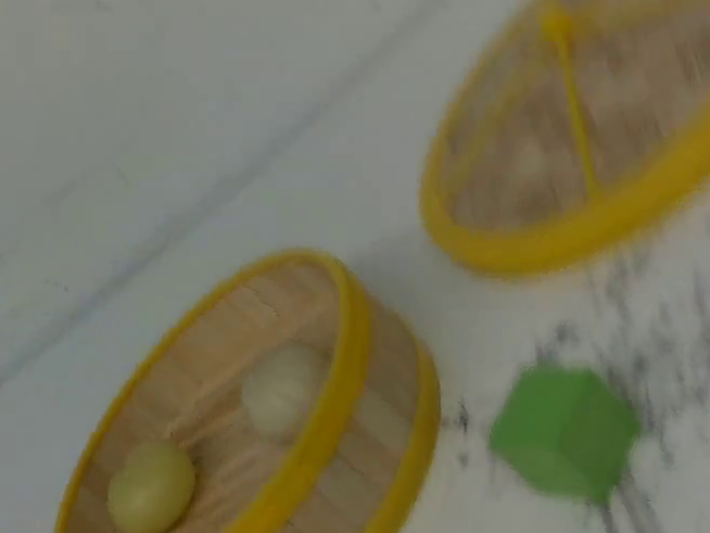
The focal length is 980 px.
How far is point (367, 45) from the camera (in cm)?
76.7
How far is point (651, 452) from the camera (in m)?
0.359
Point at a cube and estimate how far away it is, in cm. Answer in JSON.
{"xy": [563, 433], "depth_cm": 35.1}
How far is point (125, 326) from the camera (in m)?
0.870
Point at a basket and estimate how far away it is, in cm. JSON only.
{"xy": [307, 498], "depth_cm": 41.6}
